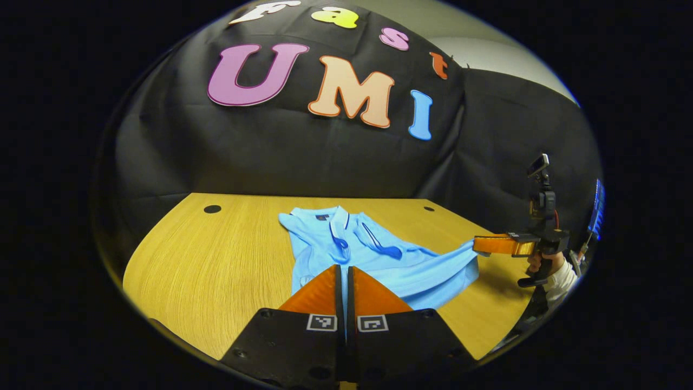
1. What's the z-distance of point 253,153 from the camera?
49.6 cm
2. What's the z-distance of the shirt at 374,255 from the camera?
33.6 cm
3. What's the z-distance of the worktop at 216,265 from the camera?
21.4 cm
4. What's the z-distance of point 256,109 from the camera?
43.1 cm
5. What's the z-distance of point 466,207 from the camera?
81.9 cm
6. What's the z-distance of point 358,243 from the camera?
37.4 cm
